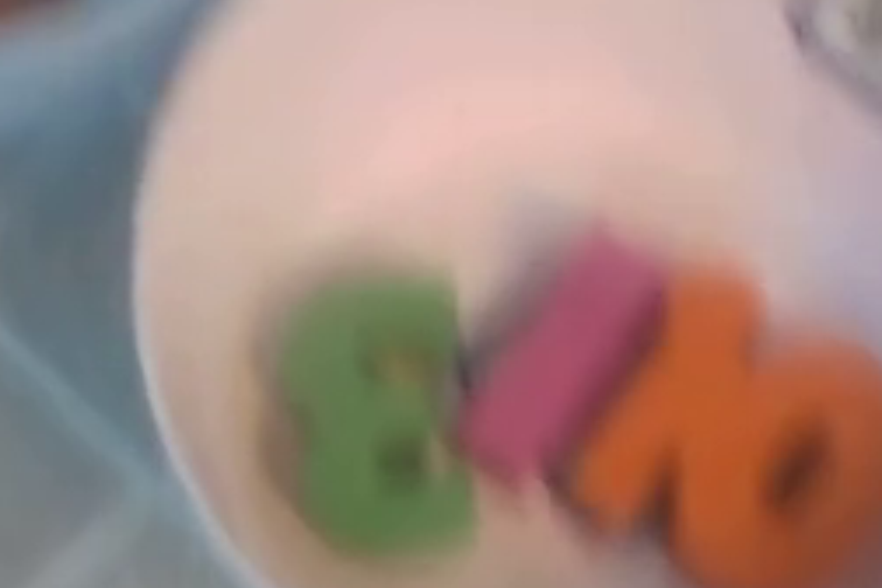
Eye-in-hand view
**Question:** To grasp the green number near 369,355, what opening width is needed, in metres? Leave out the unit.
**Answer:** 0.020

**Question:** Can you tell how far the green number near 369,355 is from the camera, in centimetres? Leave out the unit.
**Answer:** 29.4

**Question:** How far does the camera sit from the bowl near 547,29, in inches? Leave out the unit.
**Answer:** 11.8

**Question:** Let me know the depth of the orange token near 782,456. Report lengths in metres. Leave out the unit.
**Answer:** 0.288

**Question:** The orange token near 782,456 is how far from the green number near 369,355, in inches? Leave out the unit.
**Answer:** 2.3

